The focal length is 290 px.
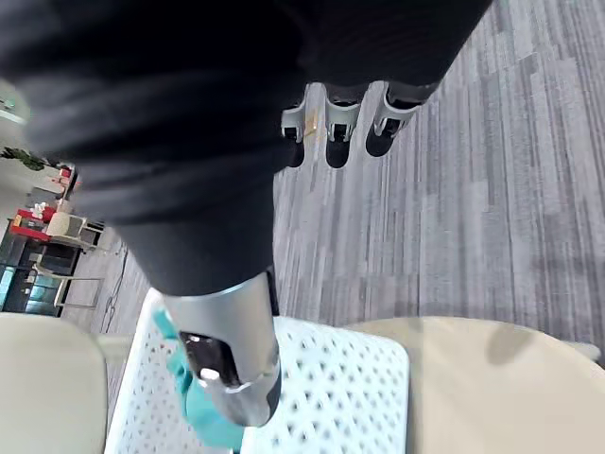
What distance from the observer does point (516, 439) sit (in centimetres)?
11.3

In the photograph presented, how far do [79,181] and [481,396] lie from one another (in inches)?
6.49

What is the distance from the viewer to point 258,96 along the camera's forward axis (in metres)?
0.047

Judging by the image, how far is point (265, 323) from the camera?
0.240 ft

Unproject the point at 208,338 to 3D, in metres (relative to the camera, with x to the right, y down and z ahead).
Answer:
(-0.019, 0.023, 0.064)

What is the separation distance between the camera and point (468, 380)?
133mm

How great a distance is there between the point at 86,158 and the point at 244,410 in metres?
0.077

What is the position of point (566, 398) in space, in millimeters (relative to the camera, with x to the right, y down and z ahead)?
(108, 64, 109)

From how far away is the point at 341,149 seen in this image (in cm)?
23.4

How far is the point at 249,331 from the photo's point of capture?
0.222ft

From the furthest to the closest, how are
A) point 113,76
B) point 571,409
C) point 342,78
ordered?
point 571,409, point 342,78, point 113,76

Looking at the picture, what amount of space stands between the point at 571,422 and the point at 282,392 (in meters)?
0.111

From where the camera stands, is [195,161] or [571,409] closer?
[195,161]

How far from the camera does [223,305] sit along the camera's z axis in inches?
2.38

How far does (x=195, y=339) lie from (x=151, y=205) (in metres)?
0.034

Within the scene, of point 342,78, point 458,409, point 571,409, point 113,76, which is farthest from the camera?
point 458,409

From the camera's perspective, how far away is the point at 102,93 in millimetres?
42

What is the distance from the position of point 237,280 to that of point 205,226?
15mm

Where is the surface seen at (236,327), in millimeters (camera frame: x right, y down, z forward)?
(-13, 20, 65)

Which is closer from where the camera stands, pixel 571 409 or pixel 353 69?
pixel 353 69

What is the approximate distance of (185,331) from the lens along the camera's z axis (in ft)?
0.217

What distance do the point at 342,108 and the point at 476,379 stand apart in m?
0.150

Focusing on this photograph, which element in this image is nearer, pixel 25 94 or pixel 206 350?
pixel 25 94
